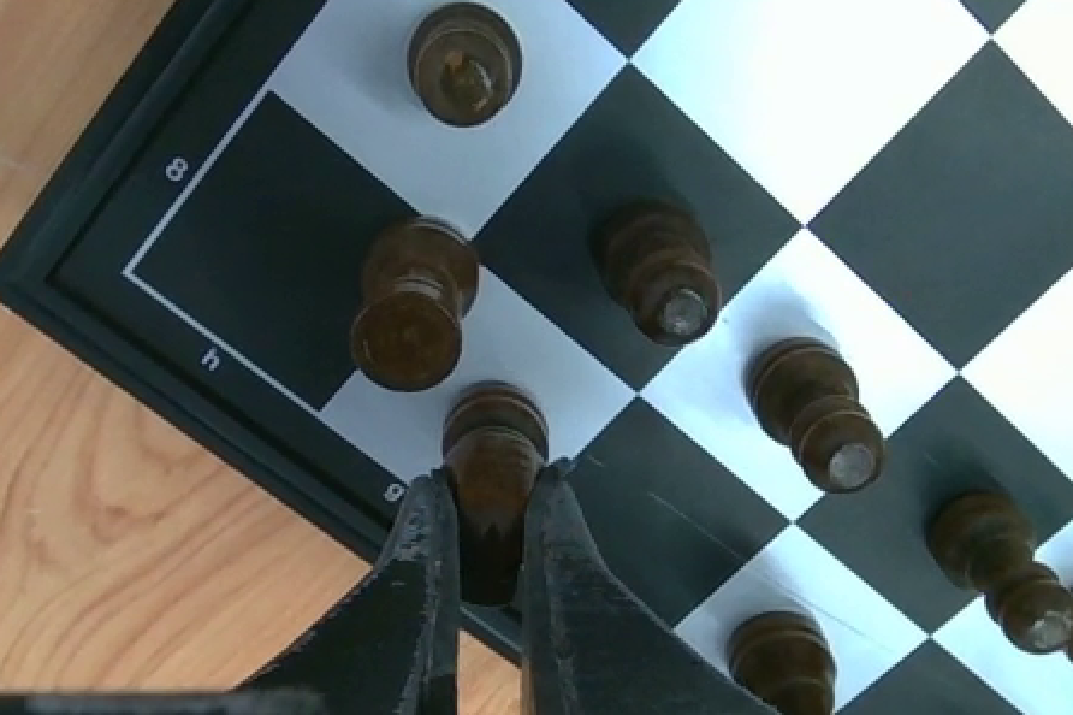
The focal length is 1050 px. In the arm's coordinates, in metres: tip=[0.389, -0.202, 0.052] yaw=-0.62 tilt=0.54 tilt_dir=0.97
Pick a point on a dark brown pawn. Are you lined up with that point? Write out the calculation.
Dark brown pawn: pixel (980, 535)
Going straight down, the gripper lands at: (498, 449)
Error right in the image ≈ 0.077 m
Error up in the image ≈ -0.011 m
Image right, in the arm's axes = (cos(yaw), sin(yaw)) = (cos(-0.62), sin(-0.62)) = (0.814, -0.581)
Image up, in the arm's axes = (-sin(yaw), cos(yaw)) = (0.581, 0.814)
Move = error right × image right + error up × image up = 0.077 × (0.814, -0.581) + (-0.011) × (0.581, 0.814) = (0.056, -0.054) m
New position = tip + move = (0.389, -0.202) + (0.056, -0.054) = (0.445, -0.256) m
Distance to move = √(0.056² + (-0.054)²) = 0.078 m
Lined up (within 0.02 m)? 0.078 ≥ 0.02, so no
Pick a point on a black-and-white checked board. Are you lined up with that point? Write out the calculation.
Black-and-white checked board: pixel (1045, 56)
Going straight down, the gripper lands at: (498, 449)
Error right in the image ≈ 0.075 m
Error up in the image ≈ 0.061 m
Image right, in the arm's axes = (cos(yaw), sin(yaw)) = (cos(-0.62), sin(-0.62)) = (0.814, -0.581)
Image up, in the arm's axes = (-sin(yaw), cos(yaw)) = (0.581, 0.814)
Move = error right × image right + error up × image up = 0.075 × (0.814, -0.581) + 0.061 × (0.581, 0.814) = (0.096, 0.006) m
New position = tip + move = (0.389, -0.202) + (0.096, 0.006) = (0.485, -0.196) m
Distance to move = √(0.096² + 0.006²) = 0.096 m
Lined up (within 0.02 m)? 0.096 ≥ 0.02, so no
